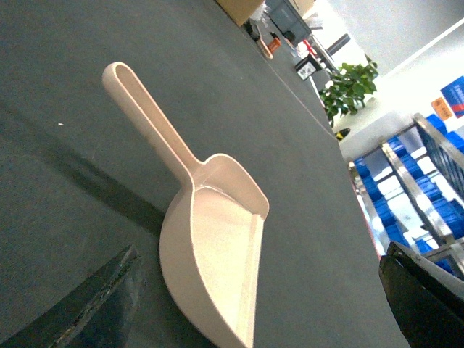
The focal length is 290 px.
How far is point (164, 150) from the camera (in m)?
0.255
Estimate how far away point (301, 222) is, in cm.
61.0
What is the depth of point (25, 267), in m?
0.203
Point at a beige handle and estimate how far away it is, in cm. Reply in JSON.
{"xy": [123, 85], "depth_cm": 24.7}
